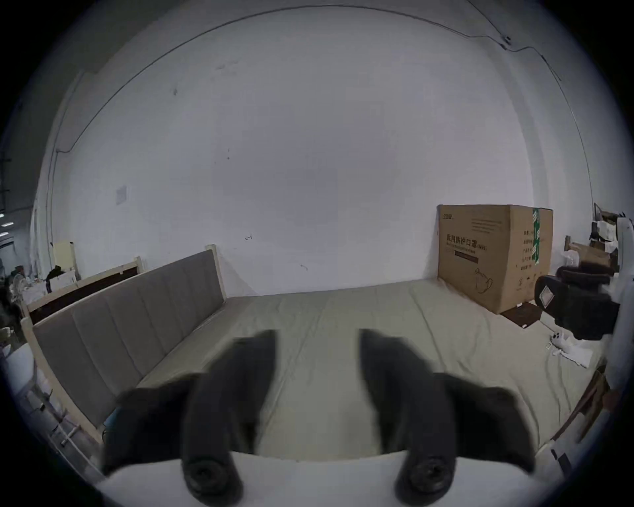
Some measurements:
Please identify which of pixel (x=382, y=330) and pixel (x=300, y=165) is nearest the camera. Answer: pixel (x=382, y=330)
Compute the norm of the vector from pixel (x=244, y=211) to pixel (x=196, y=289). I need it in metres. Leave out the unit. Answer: 0.557
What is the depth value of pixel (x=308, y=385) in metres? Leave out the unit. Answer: 0.466
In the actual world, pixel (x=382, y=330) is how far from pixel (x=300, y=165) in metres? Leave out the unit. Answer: 0.981
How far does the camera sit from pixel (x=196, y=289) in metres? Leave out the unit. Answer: 0.881
